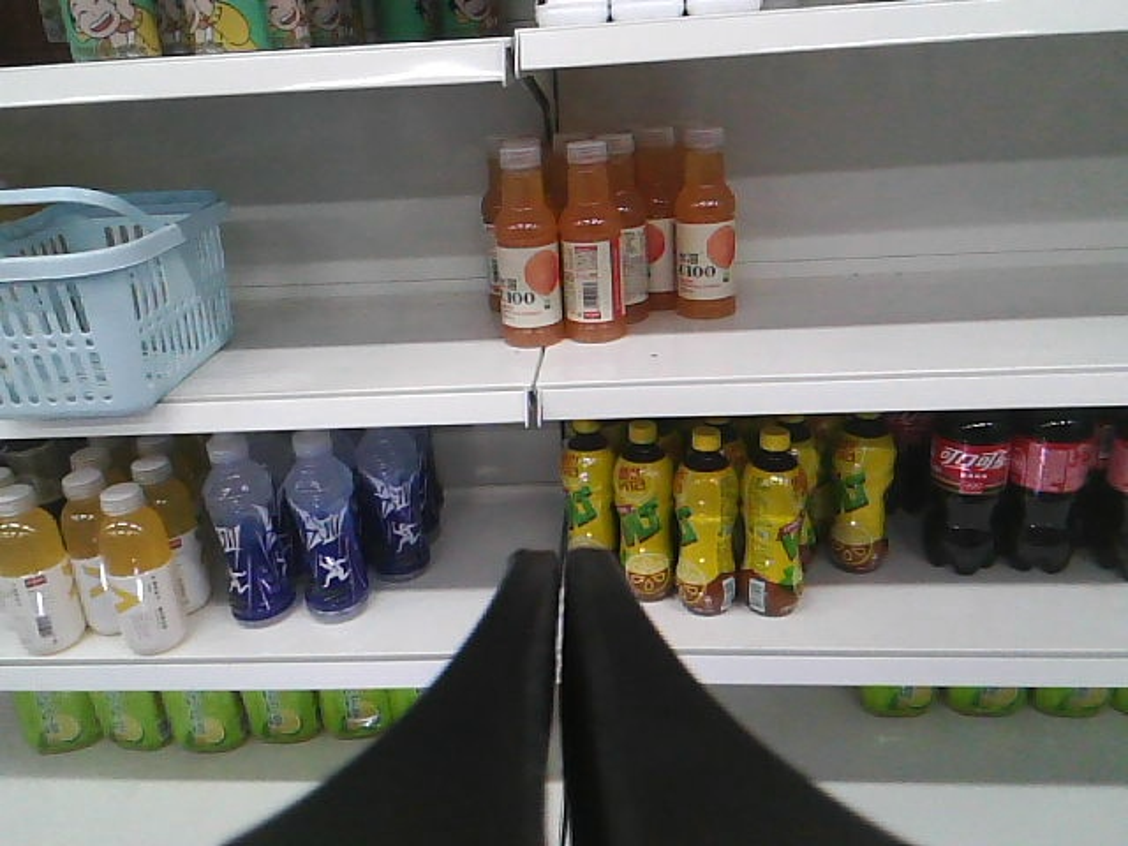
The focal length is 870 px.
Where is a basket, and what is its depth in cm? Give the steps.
Position in the image: (115, 307)
Edge pixels: (116, 196), (116, 413)
Apparent span = 413 - 196 = 217 px
Real span ≈ 18.9 cm
Depth = focal length × real span / apparent span = 870 × 18.9 / 217 = 75.8 cm
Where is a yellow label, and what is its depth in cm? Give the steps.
Position in the image: (586, 471)
Edge pixels: (568, 499), (612, 498)
Apparent span = √((612 - 568)² + (499 - 498)²) = 44 px
Real span ≈ 4.9 cm
Depth = focal length × real span / apparent span = 870 × 4.9 / 44 = 96.9 cm
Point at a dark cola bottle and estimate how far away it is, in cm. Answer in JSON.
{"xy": [970, 439], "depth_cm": 92.0}
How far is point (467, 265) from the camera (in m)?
1.107
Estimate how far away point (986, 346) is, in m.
0.806
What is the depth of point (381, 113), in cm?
105.3
